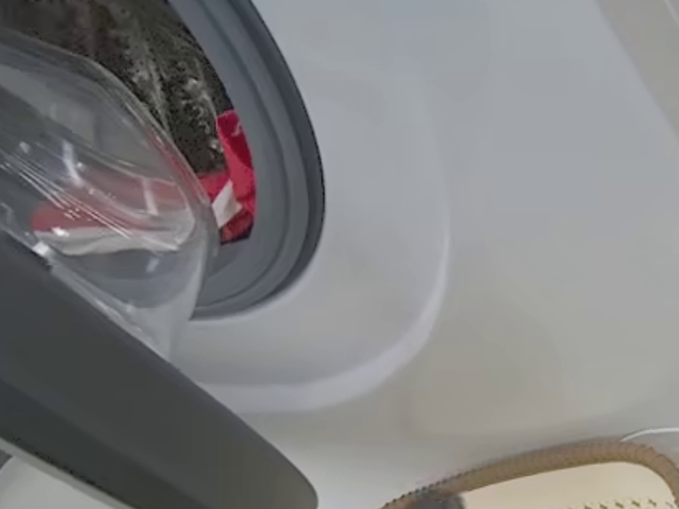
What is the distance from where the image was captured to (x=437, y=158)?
34.6cm

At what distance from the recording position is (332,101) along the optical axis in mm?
356

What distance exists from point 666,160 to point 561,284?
88 millimetres

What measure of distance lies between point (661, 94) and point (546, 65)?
41 mm

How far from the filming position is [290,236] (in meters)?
0.429

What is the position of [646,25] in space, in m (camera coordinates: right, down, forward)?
(0.103, -0.081, 0.275)

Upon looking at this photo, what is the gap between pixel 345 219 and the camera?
40.7 cm

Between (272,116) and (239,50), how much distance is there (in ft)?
0.099

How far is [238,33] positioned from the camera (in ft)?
1.145

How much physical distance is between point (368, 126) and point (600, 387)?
17.1 centimetres

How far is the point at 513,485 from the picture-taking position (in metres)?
0.482

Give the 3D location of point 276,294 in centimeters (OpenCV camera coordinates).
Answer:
(-3.4, 2.3, 48.0)

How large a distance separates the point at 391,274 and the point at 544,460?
5.69 inches

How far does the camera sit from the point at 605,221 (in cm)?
31.3

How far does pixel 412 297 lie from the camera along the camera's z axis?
42.8 cm

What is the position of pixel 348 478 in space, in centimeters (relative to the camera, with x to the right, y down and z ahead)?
(0.3, 15.8, 58.0)

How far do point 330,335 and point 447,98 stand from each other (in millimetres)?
209

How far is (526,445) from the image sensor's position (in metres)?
0.471
